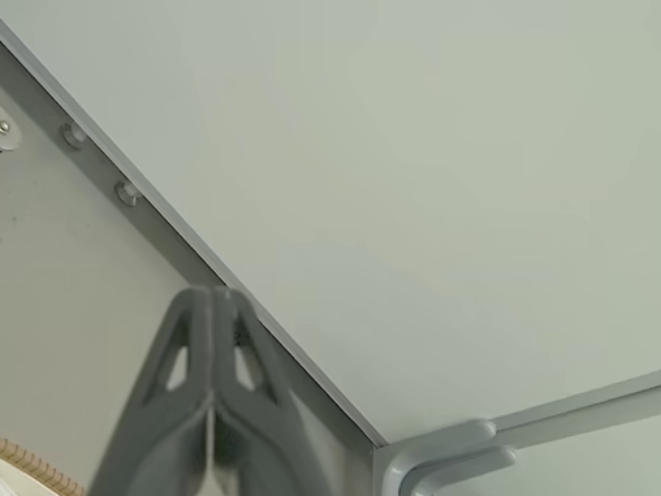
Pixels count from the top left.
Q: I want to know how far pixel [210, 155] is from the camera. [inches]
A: 28.9 in
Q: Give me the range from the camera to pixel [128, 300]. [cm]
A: 75.4 cm
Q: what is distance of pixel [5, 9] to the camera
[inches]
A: 25.0 in
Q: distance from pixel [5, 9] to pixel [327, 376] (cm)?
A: 64.2 cm
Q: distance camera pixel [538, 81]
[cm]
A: 67.2 cm
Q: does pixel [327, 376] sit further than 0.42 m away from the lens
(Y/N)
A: Y
